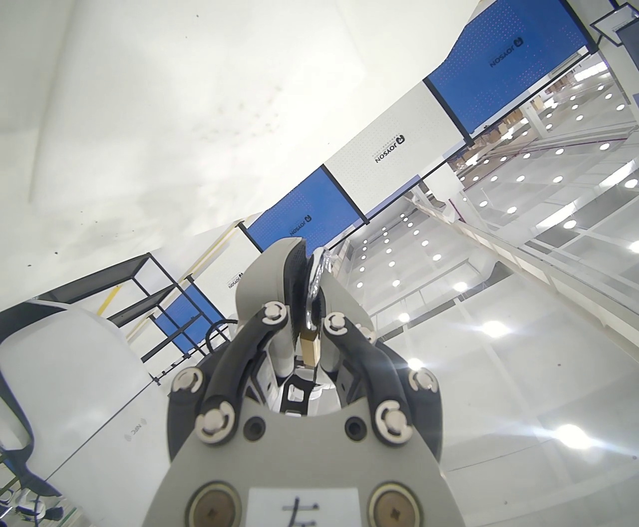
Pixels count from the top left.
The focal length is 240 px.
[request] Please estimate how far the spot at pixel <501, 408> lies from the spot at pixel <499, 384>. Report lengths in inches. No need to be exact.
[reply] 26 inches
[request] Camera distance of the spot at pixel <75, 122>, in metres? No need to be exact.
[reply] 0.11 metres
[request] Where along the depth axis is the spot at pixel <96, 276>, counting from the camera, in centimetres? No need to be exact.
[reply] 179 centimetres
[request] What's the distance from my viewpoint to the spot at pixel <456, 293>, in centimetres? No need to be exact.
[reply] 929 centimetres
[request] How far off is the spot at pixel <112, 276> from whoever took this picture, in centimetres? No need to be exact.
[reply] 200 centimetres
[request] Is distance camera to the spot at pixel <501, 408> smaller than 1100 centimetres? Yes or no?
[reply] yes
